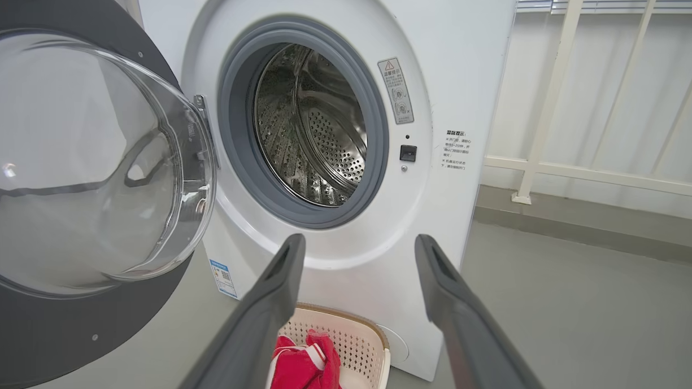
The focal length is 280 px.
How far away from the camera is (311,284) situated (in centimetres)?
54.5

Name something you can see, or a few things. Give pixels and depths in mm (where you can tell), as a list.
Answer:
- steel drum [323, 135]
- blue label [222, 276]: 707 mm
- white railing [555, 96]: 1002 mm

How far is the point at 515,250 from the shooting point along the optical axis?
0.951 m

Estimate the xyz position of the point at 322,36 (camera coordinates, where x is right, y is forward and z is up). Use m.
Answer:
(-0.032, 0.382, 0.207)

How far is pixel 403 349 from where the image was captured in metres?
0.500

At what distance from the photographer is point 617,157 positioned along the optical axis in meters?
1.017

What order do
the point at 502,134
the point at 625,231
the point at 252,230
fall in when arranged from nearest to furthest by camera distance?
the point at 252,230, the point at 625,231, the point at 502,134

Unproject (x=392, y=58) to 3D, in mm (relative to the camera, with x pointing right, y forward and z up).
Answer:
(56, 354, 166)

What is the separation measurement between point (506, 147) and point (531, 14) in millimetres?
498

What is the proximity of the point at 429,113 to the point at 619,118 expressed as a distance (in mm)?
1109

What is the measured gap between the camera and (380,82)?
1.217 feet

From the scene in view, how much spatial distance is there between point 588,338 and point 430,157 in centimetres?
65.7

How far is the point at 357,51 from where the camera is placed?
371 mm

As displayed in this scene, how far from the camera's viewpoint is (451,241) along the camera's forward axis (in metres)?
0.380

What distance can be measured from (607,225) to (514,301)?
571 millimetres

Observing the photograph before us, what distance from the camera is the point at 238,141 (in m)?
0.546

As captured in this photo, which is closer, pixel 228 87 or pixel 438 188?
pixel 438 188

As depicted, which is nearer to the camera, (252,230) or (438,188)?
(438,188)
